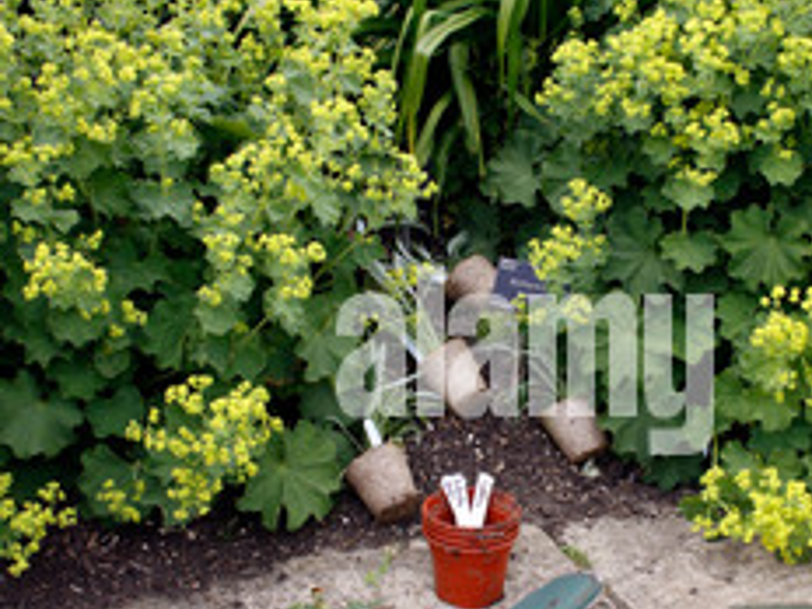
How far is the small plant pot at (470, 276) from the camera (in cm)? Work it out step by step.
Edges: (446, 278), (495, 278)
Physical size ~ 12.8 cm
Apparent size = 495 - 446 = 49 px
Focal length ~ 1530 px
Distance from the camera = focal length * physical size / apparent size = 1530 * 12.8 / 49 = 399.7 cm
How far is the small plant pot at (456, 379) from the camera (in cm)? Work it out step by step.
Edges: (459, 339), (459, 417)
Physical size ~ 18.9 cm
Apparent size = 417 - 339 = 78 px
Distance from the camera = focal length * physical size / apparent size = 1530 * 18.9 / 78 = 370.7 cm
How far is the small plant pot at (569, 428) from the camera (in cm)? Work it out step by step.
Edges: (557, 402), (595, 459)
Physical size ~ 16.0 cm
Apparent size = sqrt((595 - 557)**2 + (459 - 402)**2) = 69 px
Distance from the camera = focal length * physical size / apparent size = 1530 * 16.0 / 69 = 354.8 cm
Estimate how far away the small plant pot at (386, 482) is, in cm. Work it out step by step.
Edges: (370, 446), (396, 522)
Physical size ~ 17.7 cm
Apparent size = sqrt((396 - 370)**2 + (522 - 446)**2) = 80 px
Distance from the camera = focal length * physical size / apparent size = 1530 * 17.7 / 80 = 338.5 cm
